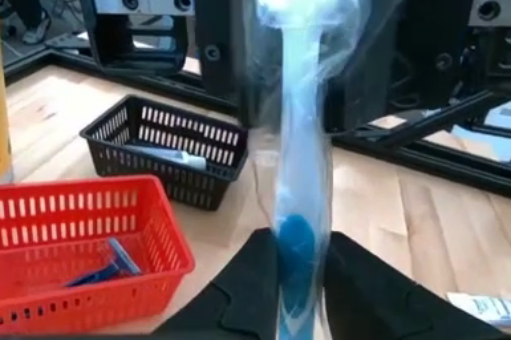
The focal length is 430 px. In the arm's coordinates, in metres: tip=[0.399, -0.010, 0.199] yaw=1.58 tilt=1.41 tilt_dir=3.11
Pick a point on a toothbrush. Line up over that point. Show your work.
Toothbrush: at (296, 136)
Where the gripper would land: (302, 254)
Gap right in the picture ≈ -0.010 m
Gap up in the picture ≈ 0.002 m
Picture right, in the arm's axes = (cos(yaw), sin(yaw)) = (cos(1.58), sin(1.58)) = (-0.009, 1.000)
Picture up, in the arm's axes = (-sin(yaw), cos(yaw)) = (-1.000, -0.009)
Move = gap right * picture right + gap up * picture up = -0.010 * (-0.009, 1.000) + 0.002 * (-1.000, -0.009) = (-0.002, -0.010) m
New position = tip + move = (0.399, -0.010) + (-0.002, -0.010) = (0.397, -0.020) m
Distance to move = sqrt((-0.002)^2 + (-0.010)^2) = 0.010 m
Lined up before the move (within 0.02 m)? 0.010 < 0.02, so yes
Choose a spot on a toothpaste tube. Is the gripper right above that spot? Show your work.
Toothpaste tube: at (505, 311)
Where the gripper would land: (302, 254)
Gap right in the picture ≈ 0.263 m
Gap up in the picture ≈ 0.199 m (measured parallel to the ground, though from here the point appears below the landing spot)
Picture right, in the arm's axes = (cos(yaw), sin(yaw)) = (cos(1.58), sin(1.58)) = (-0.009, 1.000)
Picture up, in the arm's axes = (-sin(yaw), cos(yaw)) = (-1.000, -0.009)
Move = gap right * picture right + gap up * picture up = 0.263 * (-0.009, 1.000) + 0.199 * (-1.000, -0.009) = (-0.201, 0.261) m
New position = tip + move = (0.399, -0.010) + (-0.201, 0.261) = (0.198, 0.251) m
Distance to move = sqrt((-0.201)^2 + 0.261^2) = 0.329 m
Lined up (within 0.02 m)? 0.329 >= 0.02, so no
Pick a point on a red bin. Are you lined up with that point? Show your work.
Red bin: at (47, 255)
Where the gripper would land: (302, 254)
Gap right in the picture ≈ -0.139 m
Gap up in the picture ≈ 0.180 m
Picture right, in the arm's axes = (cos(yaw), sin(yaw)) = (cos(1.58), sin(1.58)) = (-0.009, 1.000)
Picture up, in the arm's axes = (-sin(yaw), cos(yaw)) = (-1.000, -0.009)
Move = gap right * picture right + gap up * picture up = -0.139 * (-0.009, 1.000) + 0.180 * (-1.000, -0.009) = (-0.179, -0.141) m
New position = tip + move = (0.399, -0.010) + (-0.179, -0.141) = (0.220, -0.151) m
Distance to move = sqrt((-0.179)^2 + (-0.141)^2) = 0.228 m
Lined up (within 0.02 m)? 0.228 >= 0.02, so no
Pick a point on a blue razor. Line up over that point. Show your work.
Blue razor: at (121, 259)
Where the gripper would land: (302, 254)
Gap right in the picture ≈ -0.080 m
Gap up in the picture ≈ 0.174 m
Picture right, in the arm's axes = (cos(yaw), sin(yaw)) = (cos(1.58), sin(1.58)) = (-0.009, 1.000)
Picture up, in the arm's axes = (-sin(yaw), cos(yaw)) = (-1.000, -0.009)
Move = gap right * picture right + gap up * picture up = -0.080 * (-0.009, 1.000) + 0.174 * (-1.000, -0.009) = (-0.173, -0.082) m
New position = tip + move = (0.399, -0.010) + (-0.173, -0.082) = (0.226, -0.092) m
Distance to move = sqrt((-0.173)^2 + (-0.082)^2) = 0.191 m
Lined up before the move (within 0.02 m)? 0.191 >= 0.02, so no
